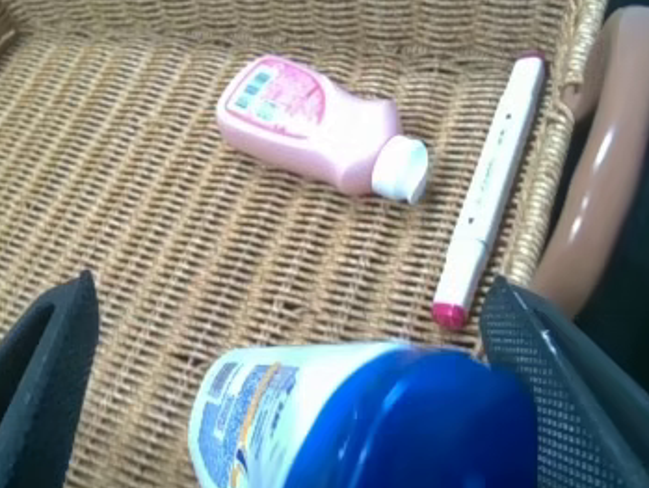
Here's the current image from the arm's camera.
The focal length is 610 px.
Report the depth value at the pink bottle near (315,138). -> 28.5 cm, roughly.
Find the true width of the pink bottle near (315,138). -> Looks like 4.3 cm.
